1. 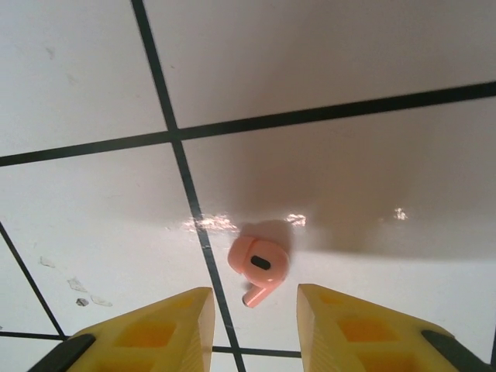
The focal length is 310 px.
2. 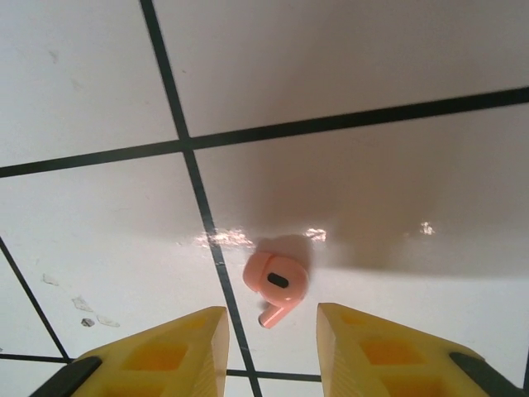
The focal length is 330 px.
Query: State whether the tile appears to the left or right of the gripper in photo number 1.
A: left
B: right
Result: A
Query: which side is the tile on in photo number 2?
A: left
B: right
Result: A
